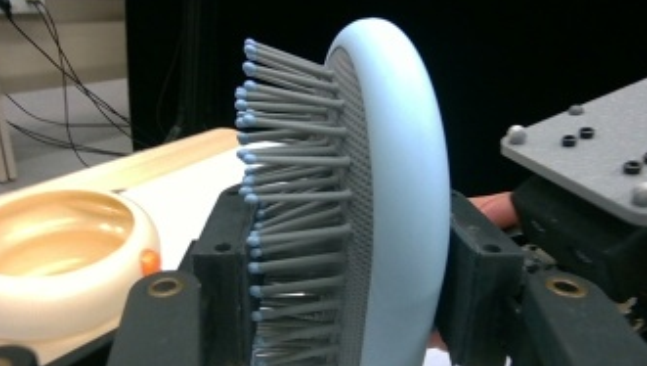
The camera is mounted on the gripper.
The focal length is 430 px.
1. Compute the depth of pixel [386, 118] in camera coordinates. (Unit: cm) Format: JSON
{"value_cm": 7.7}
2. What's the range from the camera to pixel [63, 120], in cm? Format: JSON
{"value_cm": 198.9}
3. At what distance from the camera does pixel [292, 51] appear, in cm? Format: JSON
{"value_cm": 126.2}
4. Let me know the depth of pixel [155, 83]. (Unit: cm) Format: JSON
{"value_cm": 144.8}
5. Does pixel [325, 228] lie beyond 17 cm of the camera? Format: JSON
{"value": false}
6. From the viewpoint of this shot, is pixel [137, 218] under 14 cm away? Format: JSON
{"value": false}
